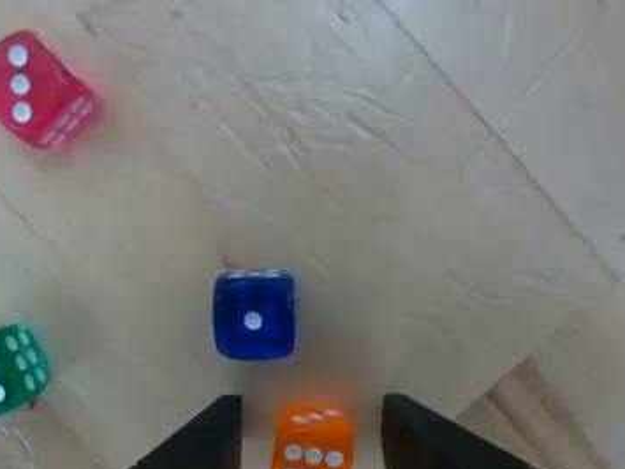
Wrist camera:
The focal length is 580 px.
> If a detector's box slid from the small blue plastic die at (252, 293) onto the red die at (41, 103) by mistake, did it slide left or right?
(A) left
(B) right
A
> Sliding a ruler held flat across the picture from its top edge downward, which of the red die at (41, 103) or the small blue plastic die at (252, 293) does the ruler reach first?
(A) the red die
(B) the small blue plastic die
A
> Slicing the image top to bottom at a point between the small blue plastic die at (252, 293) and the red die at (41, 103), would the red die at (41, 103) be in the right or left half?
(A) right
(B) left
B
